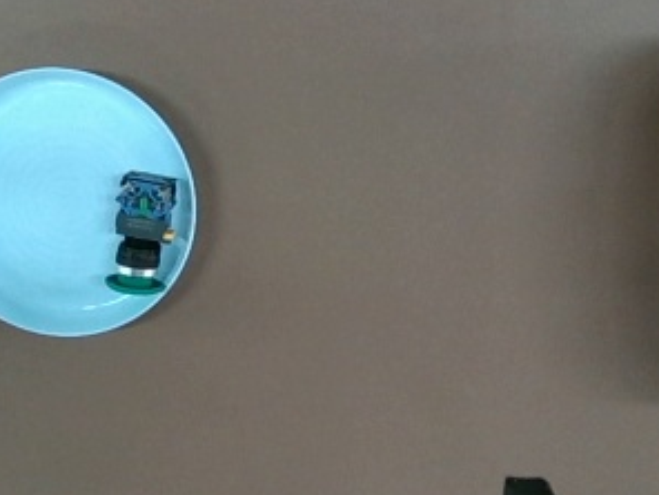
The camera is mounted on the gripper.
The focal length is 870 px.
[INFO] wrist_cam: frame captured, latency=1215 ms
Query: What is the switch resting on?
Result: A light blue plate
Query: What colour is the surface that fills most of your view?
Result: The surface is a greyish brown.
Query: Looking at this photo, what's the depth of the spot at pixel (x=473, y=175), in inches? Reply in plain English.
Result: 23.0 inches or so.
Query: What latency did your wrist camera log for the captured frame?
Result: The logged latency was 1215 ms.
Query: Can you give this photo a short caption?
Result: Push-button switch on a round plate
